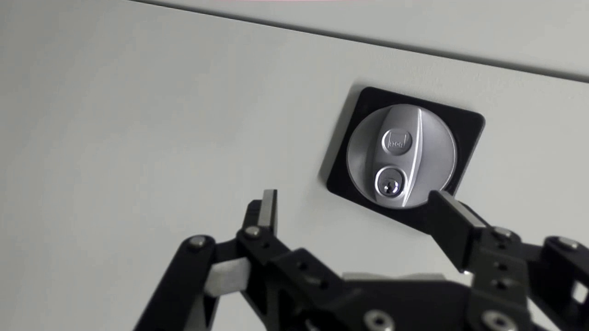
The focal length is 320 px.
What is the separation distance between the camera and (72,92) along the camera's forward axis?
42.9 centimetres

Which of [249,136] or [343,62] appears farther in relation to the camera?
[249,136]

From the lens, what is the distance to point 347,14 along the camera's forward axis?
0.270 metres

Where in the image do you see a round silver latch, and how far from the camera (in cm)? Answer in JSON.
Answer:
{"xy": [428, 152], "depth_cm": 22.0}

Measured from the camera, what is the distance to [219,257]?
0.110m

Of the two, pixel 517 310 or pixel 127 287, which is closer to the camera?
pixel 517 310

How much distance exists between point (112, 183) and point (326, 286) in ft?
1.184

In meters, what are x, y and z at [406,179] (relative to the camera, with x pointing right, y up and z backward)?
(0.079, -0.010, -0.215)

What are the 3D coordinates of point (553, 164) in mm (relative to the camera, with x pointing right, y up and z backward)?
(164, 0, -196)

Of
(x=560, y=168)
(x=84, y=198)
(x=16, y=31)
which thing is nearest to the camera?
(x=560, y=168)

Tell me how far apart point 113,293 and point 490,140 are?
39.7 cm

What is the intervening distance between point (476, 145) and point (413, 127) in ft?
0.140

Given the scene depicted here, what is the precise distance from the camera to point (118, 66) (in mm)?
390

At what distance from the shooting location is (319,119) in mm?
265

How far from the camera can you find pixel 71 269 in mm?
393

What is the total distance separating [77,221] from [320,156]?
332 mm

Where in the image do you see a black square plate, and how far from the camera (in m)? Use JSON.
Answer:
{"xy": [338, 176], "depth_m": 0.249}

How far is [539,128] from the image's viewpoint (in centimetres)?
20.1

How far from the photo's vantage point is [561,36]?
0.203 m

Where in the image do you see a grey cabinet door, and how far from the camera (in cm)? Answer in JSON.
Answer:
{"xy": [184, 115], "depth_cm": 33.2}
